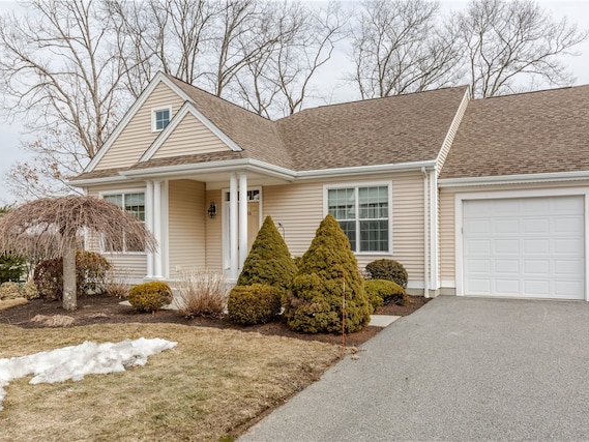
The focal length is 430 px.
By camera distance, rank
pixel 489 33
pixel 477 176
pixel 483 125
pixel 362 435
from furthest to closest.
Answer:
pixel 489 33
pixel 483 125
pixel 477 176
pixel 362 435

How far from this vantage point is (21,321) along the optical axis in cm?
816

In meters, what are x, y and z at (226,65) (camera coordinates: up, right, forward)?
(8.58, -3.78, 23.91)

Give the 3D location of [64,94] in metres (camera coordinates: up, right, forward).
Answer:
(6.49, -11.81, 22.21)

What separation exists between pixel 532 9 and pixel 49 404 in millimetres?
25000

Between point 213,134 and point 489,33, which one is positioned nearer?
point 213,134

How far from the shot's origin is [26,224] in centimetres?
819

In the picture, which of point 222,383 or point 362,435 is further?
point 222,383

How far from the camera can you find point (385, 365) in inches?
196

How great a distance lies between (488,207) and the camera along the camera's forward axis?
10.1m

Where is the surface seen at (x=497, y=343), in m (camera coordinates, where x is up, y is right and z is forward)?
(-1.67, 2.77, 5.92)

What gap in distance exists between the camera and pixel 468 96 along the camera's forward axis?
13998mm

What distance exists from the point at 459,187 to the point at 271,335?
20.4ft

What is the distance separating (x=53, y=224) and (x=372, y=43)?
67.6ft

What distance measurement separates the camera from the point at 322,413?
3.68 m

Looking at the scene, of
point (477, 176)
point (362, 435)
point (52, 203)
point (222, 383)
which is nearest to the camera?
point (362, 435)

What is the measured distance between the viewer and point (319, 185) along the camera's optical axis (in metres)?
11.4

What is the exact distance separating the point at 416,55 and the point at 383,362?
70.5ft

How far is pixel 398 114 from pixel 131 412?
11233 millimetres

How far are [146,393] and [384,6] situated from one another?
24.5 m

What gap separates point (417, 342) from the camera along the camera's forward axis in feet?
19.8

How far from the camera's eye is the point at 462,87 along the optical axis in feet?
43.7
